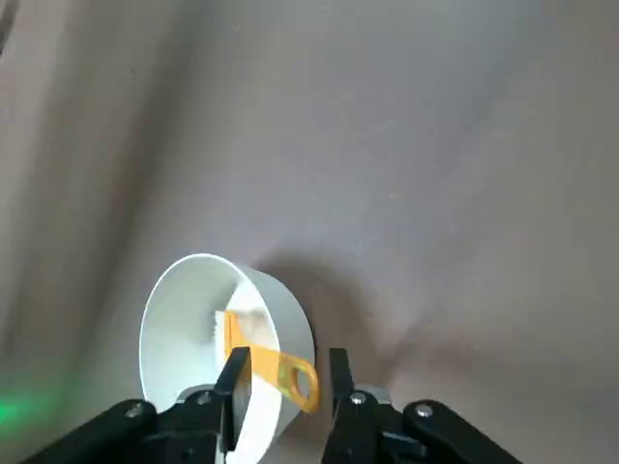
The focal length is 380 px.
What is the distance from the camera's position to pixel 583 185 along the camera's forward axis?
0.482 ft

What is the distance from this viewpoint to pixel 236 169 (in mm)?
261

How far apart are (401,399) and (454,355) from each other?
3.6cm

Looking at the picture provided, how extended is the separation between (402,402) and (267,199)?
141 millimetres

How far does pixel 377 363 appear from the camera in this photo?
0.19 metres

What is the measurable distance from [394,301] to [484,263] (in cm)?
4.7

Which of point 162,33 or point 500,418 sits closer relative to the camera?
point 500,418

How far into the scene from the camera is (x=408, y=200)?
7.41 inches

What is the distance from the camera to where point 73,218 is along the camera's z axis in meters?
0.40

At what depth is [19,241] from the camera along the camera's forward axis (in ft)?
1.60

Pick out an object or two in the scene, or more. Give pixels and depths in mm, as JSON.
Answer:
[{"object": "yellow-orange oil brush", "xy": [276, 367], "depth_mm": 170}, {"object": "white bowl", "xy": [194, 318], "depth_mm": 250}]

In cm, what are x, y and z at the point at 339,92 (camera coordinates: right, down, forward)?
(1.7, -8.2, 21.6)

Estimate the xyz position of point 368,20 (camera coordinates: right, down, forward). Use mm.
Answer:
(32, -120, 209)

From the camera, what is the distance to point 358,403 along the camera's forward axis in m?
0.10

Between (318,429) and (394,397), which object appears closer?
(394,397)

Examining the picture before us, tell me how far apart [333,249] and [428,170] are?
6.7 cm

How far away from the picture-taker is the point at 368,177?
0.20m

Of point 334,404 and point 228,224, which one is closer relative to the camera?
point 334,404
